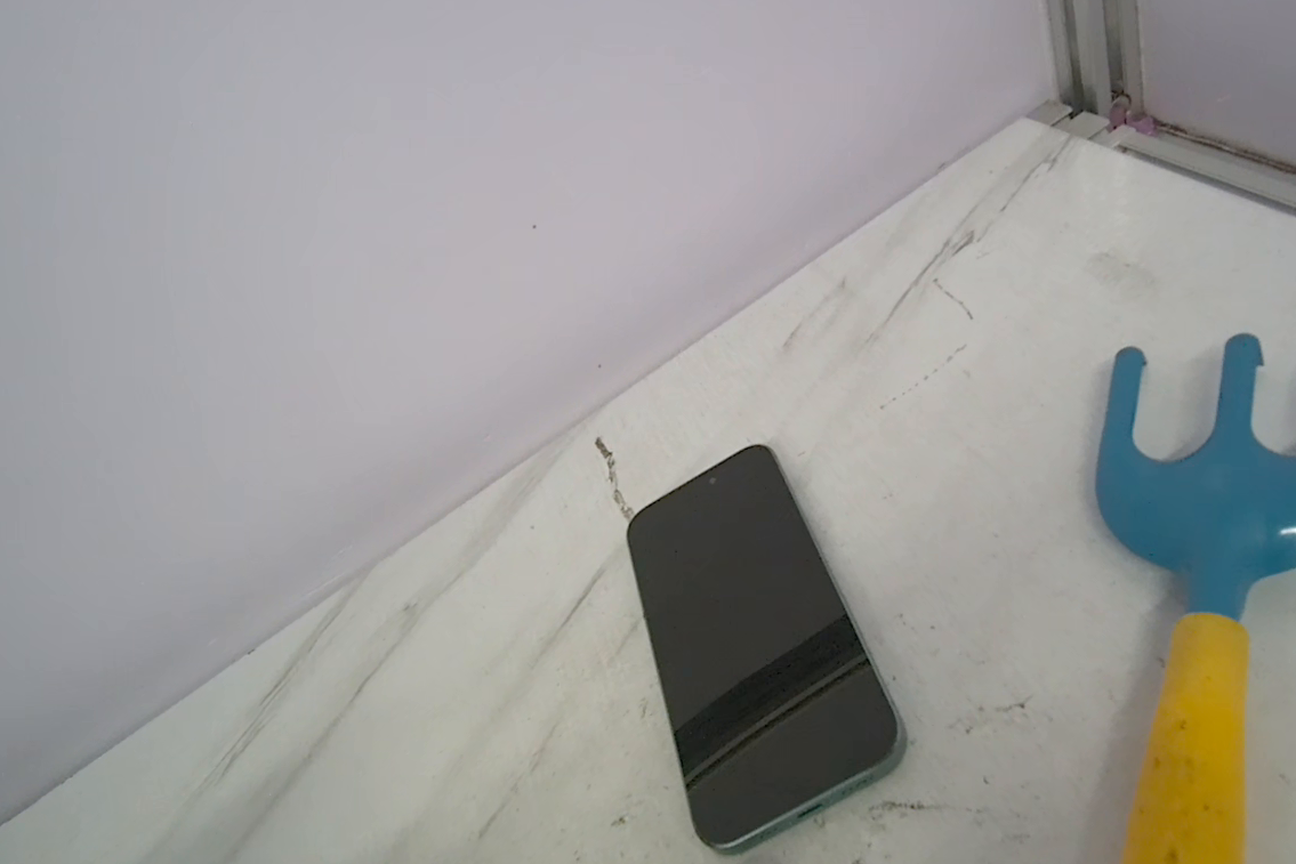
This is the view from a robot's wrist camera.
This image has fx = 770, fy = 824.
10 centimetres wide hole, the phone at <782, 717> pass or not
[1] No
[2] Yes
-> 2
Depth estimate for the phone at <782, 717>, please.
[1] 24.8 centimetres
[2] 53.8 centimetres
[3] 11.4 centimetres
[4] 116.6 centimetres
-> 1
